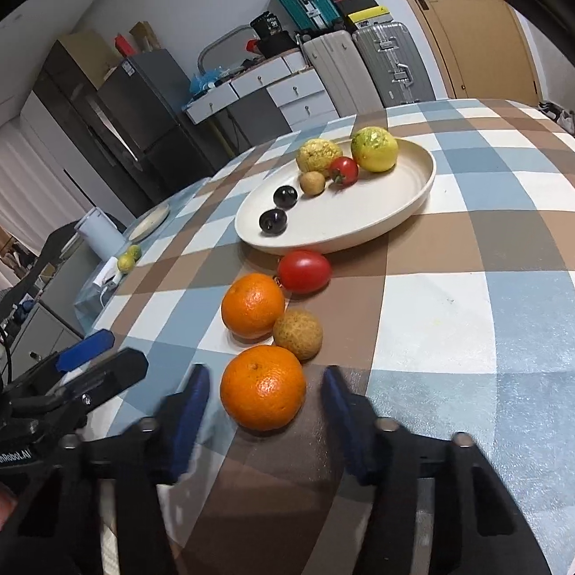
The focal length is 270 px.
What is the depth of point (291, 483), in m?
0.11
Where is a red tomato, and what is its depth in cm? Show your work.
Position in the image: (304, 270)
Edges: (277, 272), (331, 272)
Span in pixels = 331 - 277 = 54 px
Physical span ≈ 3.8 cm
Depth = focal length · physical span / span in pixels = 270 · 3.8 / 54 = 19.0 cm
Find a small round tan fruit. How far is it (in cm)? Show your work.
Position in the image: (297, 333)
Edges: (277, 318), (320, 348)
Span in pixels = √((320 - 277)² + (348 - 318)²) = 52 px
Physical span ≈ 3.0 cm
Depth = focal length · physical span / span in pixels = 270 · 3.0 / 52 = 15.6 cm
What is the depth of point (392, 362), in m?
0.13
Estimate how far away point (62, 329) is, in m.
1.09
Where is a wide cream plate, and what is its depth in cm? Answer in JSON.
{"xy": [407, 208], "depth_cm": 16.0}
